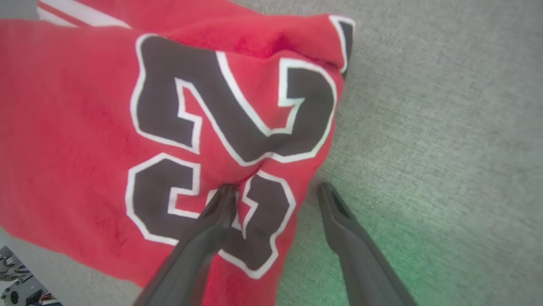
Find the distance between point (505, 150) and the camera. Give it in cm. 9.4 cm
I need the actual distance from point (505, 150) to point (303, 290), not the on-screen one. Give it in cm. 11.7 cm
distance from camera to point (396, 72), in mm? 105 mm
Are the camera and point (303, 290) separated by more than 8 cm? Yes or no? yes
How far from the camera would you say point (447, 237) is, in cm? 9.3 cm
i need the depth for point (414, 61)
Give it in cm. 10.5 cm
